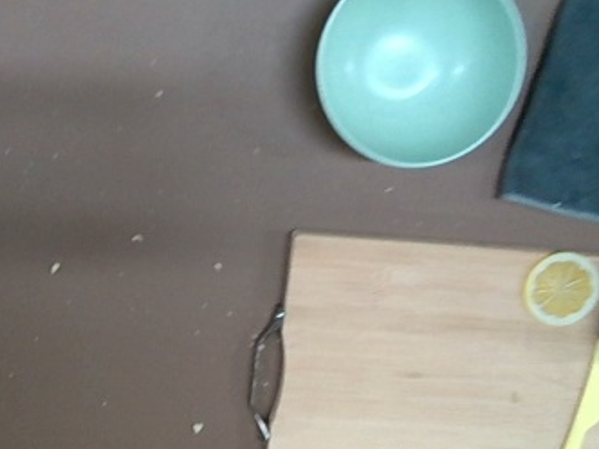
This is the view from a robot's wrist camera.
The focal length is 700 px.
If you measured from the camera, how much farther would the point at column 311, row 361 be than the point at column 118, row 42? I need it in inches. Something like 2.9 inches.
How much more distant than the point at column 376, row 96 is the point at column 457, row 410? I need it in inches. 3.1 inches more distance.
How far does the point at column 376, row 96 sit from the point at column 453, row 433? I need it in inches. Around 11.0 inches.
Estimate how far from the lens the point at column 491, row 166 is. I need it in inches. 21.1 inches or so.
